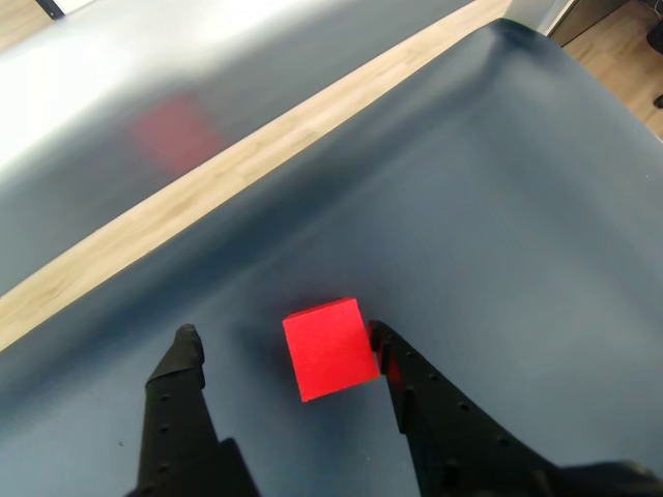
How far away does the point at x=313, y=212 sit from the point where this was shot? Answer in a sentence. The camera sees the point at x=313, y=212 at a depth of 19.0cm.
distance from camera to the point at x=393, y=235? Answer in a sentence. The camera sees the point at x=393, y=235 at a depth of 18.8cm.
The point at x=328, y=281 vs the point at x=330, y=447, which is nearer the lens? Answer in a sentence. The nearer to the camera, of the point at x=328, y=281 and the point at x=330, y=447, is the point at x=330, y=447.
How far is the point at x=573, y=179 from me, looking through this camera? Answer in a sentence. Measured from the camera, the point at x=573, y=179 is 19.8cm away.
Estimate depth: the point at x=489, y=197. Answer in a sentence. The camera is separated from the point at x=489, y=197 by 19.5cm.
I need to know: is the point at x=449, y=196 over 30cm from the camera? no
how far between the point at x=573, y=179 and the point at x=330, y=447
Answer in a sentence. The estimated distance from the point at x=330, y=447 to the point at x=573, y=179 is 16.0cm.
